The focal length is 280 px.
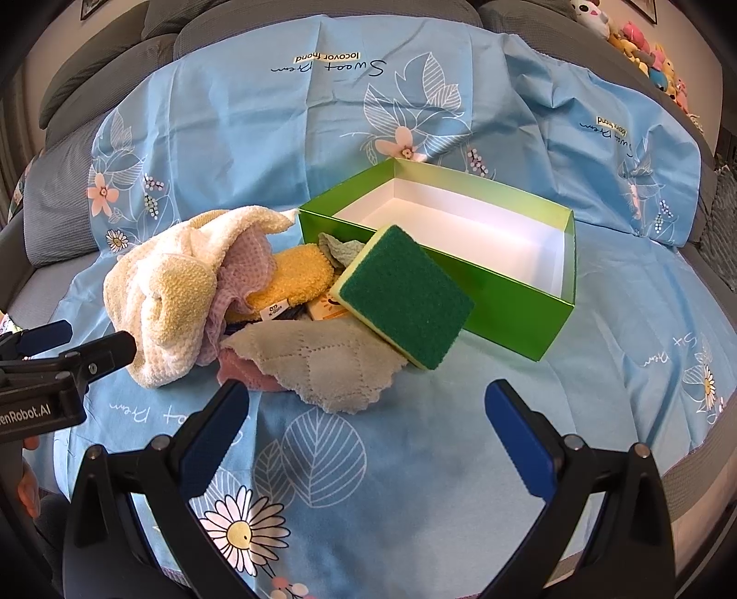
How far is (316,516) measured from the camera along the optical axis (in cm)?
14.2

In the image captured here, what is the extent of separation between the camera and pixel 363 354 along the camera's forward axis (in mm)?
181

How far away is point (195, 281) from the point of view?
5.87 inches

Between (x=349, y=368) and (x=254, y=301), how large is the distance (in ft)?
0.280

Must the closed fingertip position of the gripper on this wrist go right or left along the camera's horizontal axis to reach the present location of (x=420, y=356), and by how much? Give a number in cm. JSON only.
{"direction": "right", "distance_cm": 3.4}

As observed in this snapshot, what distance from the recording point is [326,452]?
0.173 m

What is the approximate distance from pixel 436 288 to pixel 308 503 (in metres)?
0.173

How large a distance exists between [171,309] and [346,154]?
0.326 m

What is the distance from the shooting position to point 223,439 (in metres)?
0.081

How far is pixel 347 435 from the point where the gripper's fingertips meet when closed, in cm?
7.6

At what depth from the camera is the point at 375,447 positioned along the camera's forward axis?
0.572 feet

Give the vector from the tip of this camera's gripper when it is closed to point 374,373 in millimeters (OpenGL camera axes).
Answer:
(1, -9, -44)

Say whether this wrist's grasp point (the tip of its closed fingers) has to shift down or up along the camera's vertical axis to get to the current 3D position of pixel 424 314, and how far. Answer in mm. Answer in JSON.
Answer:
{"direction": "up", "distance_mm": 27}

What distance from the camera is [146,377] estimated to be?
17.1 cm

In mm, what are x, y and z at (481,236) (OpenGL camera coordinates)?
(150, 87, -355)

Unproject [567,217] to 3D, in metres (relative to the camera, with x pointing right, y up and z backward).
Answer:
(0.255, 0.108, -0.289)

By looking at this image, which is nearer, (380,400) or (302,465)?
(302,465)

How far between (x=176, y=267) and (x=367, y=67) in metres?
0.383

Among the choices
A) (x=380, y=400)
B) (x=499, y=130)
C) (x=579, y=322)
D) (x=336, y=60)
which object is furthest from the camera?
(x=499, y=130)

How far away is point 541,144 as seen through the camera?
1.254 ft

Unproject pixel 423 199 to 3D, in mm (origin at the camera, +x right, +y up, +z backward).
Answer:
(80, 154, -406)

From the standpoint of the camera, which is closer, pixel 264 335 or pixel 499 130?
pixel 264 335

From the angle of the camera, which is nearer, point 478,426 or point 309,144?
point 478,426

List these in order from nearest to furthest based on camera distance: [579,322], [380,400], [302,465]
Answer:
[302,465], [380,400], [579,322]

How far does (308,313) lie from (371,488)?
0.498 feet

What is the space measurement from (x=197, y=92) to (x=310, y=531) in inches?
23.02

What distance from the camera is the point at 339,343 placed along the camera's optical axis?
0.183 meters
